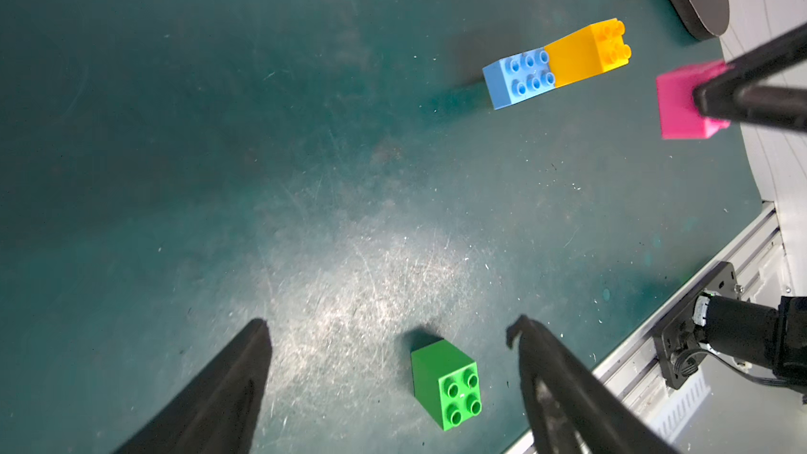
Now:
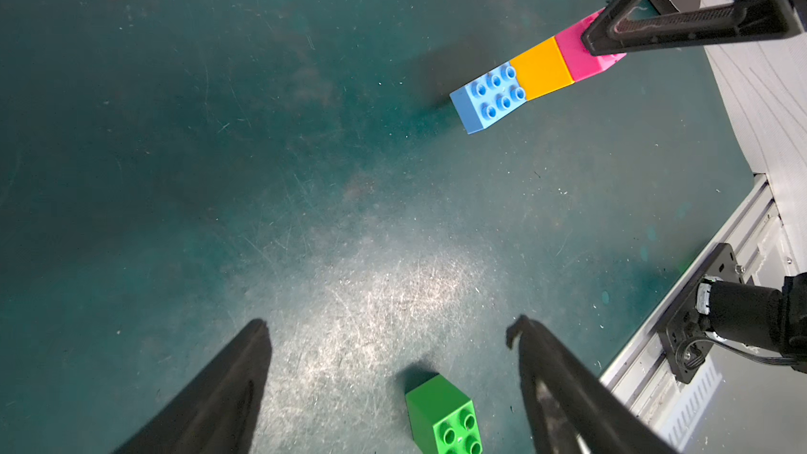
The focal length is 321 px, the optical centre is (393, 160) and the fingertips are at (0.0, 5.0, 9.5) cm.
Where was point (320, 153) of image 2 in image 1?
[355, 113]
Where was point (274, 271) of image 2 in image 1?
[302, 217]
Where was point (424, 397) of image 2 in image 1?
[429, 357]
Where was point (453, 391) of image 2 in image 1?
[457, 353]
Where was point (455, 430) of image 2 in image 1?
[458, 386]
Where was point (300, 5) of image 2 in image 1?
out of view
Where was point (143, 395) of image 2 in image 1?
[176, 310]
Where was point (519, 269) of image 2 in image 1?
[528, 254]
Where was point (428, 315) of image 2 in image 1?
[439, 282]
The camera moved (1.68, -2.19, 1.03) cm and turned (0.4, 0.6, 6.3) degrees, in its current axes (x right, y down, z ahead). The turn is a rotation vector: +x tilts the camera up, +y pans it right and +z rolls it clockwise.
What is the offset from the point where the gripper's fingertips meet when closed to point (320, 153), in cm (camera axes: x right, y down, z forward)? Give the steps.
Same point in image 1: (355, 113)
Lens distortion: small, but non-square pixels can throw off triangulation
Estimated depth ≈ 22.3 cm
Right of the camera = (x - centre x) × depth / focal length = (320 - 393) × 22.3 / 321 = -5.1 cm
Down from the camera = (y - centre y) × depth / focal length = (153 - 160) × 22.3 / 321 = -0.5 cm
From the fingertips = (right, down, depth) - fingertips = (-5.1, -0.5, 22.3) - (0.0, 5.0, 9.5) = (-5.1, -5.5, 12.8) cm
Between the fingers? no
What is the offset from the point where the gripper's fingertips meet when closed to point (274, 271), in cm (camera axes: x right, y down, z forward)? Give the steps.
Same point in image 1: (302, 217)
Lens distortion: small, but non-square pixels can throw off triangulation
Estimated depth ≈ 20.1 cm
Right of the camera ≈ -7.5 cm
Down from the camera ≈ 6.5 cm
From the fingertips = (right, down, depth) - fingertips = (-7.5, 6.5, 20.1) - (0.0, 5.0, 9.5) = (-7.5, 1.5, 10.6) cm
Between the fingers? no
